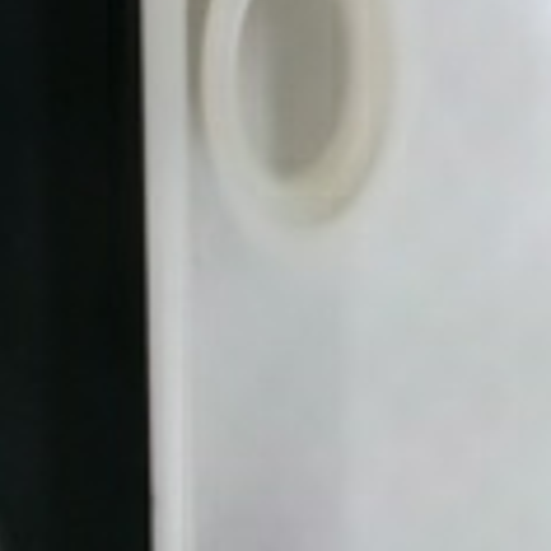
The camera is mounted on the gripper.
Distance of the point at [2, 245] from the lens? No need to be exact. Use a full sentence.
Relative to the camera, the point at [2, 245] sits at a depth of 0.14 m.
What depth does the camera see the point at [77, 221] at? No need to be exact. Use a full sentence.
The point at [77, 221] has a depth from the camera of 0.14 m.
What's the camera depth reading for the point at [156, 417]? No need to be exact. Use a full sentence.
From where the picture was taken, the point at [156, 417] is about 0.12 m away.
